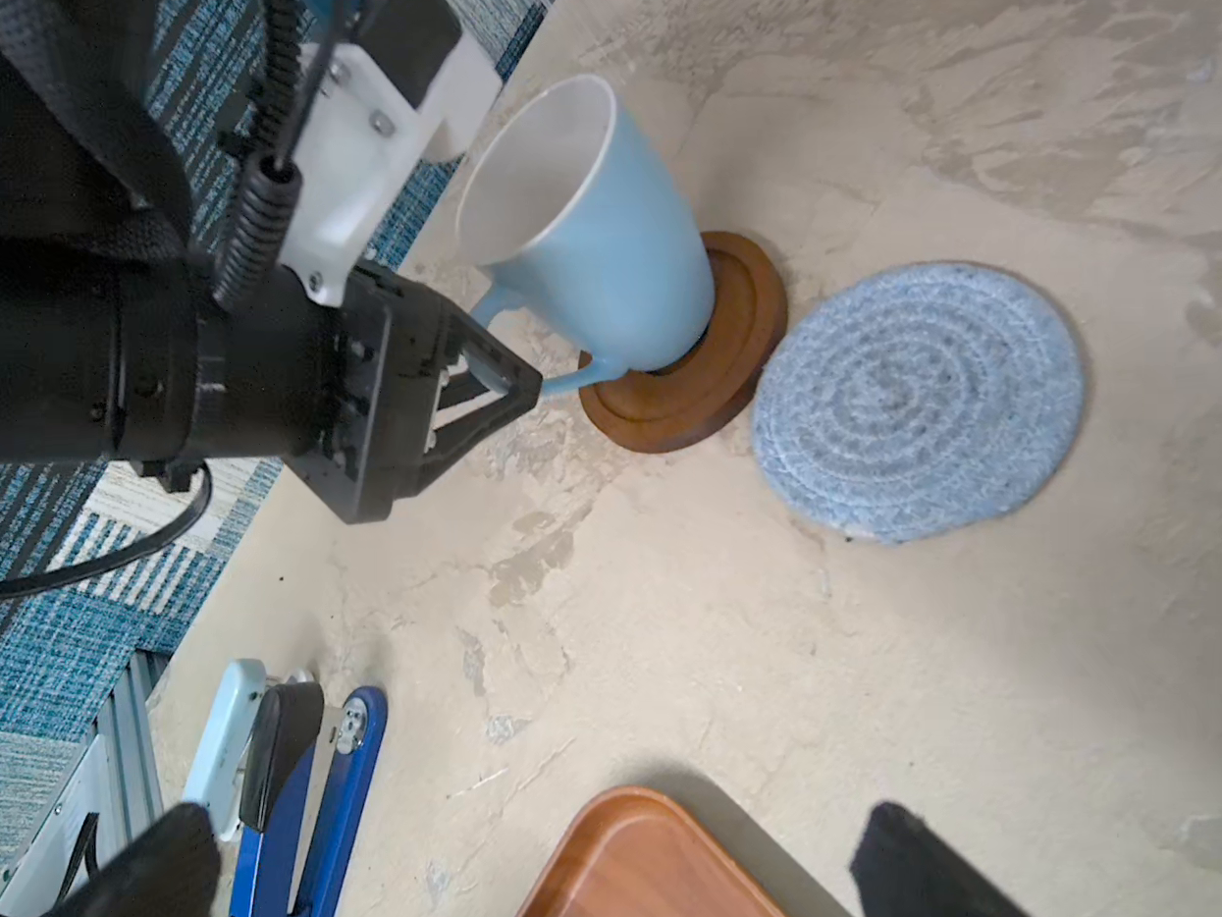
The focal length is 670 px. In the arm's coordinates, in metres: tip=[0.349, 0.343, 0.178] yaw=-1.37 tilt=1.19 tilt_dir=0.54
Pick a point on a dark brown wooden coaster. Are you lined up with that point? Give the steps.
Dark brown wooden coaster: pixel (727, 350)
Where the gripper would land if lowered straight down: (872, 899)
Error right in the image: about -0.002 m
Error up in the image: about 0.196 m
Image right, in the arm's axes = (cos(yaw), sin(yaw)) = (cos(-1.37), sin(-1.37)) = (0.199, -0.980)
Image up, in the arm's axes = (-sin(yaw), cos(yaw)) = (0.980, 0.199)
Move = error right * image right + error up * image up = -0.002 * (0.199, -0.980) + 0.196 * (0.980, 0.199) = (0.192, 0.041) m
Goal = tip + move = (0.349, 0.343) + (0.192, 0.041) = (0.541, 0.384) m
Distance to move = sqrt(0.192^2 + 0.041^2) = 0.196 m
Lined up (within 0.02 m)? 0.196 >= 0.02, so no
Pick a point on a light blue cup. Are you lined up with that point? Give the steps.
Light blue cup: pixel (585, 228)
Where the gripper would land if lowered straight down: (872, 899)
Error right in the image: about -0.014 m
Error up in the image: about 0.192 m
Image right, in the arm's axes = (cos(yaw), sin(yaw)) = (cos(-1.37), sin(-1.37)) = (0.199, -0.980)
Image up, in the arm's axes = (-sin(yaw), cos(yaw)) = (0.980, 0.199)
Move = error right * image right + error up * image up = -0.014 * (0.199, -0.980) + 0.192 * (0.980, 0.199) = (0.185, 0.052) m
Goal = tip + move = (0.349, 0.343) + (0.185, 0.052) = (0.534, 0.395) m
Distance to move = sqrt(0.185^2 + 0.052^2) = 0.192 m
Lined up (within 0.02 m)? 0.192 >= 0.02, so no
